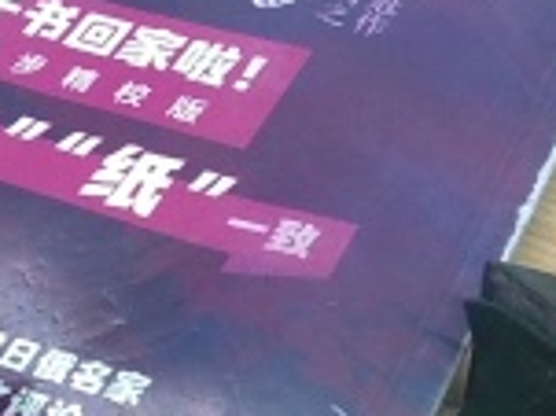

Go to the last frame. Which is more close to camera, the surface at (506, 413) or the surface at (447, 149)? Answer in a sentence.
I'd say the surface at (506, 413).
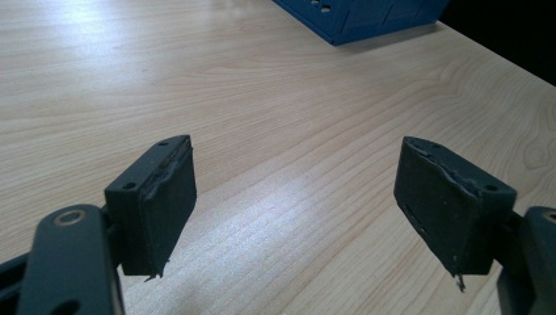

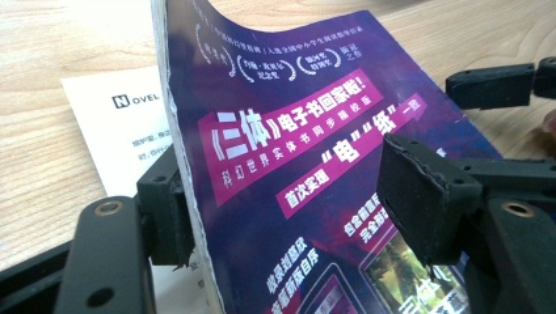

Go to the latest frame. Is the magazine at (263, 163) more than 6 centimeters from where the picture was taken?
yes
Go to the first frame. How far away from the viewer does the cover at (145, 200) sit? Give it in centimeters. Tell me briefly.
Maybe 11.8 centimeters.
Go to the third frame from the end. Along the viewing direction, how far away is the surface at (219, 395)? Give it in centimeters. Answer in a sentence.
It's about 10.0 centimeters away.
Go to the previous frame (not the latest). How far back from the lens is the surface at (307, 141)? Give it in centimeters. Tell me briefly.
About 21.4 centimeters.
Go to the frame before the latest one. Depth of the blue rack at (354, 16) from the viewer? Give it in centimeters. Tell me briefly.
Maybe 30.7 centimeters.
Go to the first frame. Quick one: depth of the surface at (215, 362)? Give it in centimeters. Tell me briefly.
10.2 centimeters.
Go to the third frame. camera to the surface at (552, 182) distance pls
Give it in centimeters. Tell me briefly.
About 7.6 centimeters.
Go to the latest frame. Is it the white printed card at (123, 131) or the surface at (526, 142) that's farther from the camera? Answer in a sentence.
The surface at (526, 142) is further.
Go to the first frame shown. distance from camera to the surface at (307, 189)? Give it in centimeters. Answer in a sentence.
It's 11.9 centimeters away.
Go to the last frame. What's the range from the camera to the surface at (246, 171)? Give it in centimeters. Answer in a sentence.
Its depth is about 11.7 centimeters.
